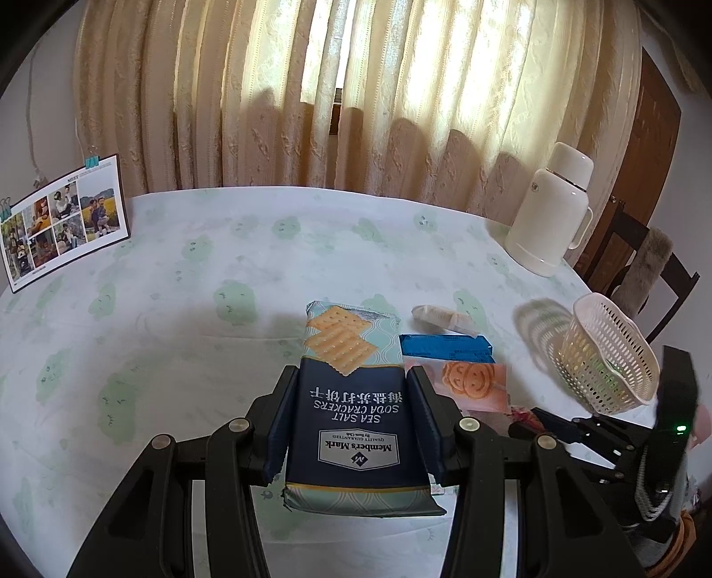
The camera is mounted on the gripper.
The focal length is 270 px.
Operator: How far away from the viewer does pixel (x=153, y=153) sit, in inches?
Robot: 25.0in.
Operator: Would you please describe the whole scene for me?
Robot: A table with a white and green patterned cover stands in front of closed beige curtains, and black gripper jaws are in the foreground around a dark blue pack of crackers. Other packets, a white plastic basket and a cream-coloured thermos-like jug are also on the table. A sheet of photos is at the left, and a dark chair and a brown door are at the right.
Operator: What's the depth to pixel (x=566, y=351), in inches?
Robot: 9.8in.
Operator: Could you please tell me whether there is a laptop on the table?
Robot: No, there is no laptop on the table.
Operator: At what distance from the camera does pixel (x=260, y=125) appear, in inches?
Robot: 28.0in.
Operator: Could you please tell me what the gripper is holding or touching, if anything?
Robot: A pack of sea salt soda crackers
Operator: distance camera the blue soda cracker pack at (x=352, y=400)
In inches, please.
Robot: 4.2in.
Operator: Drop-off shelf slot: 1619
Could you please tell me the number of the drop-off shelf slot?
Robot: Slot 1619
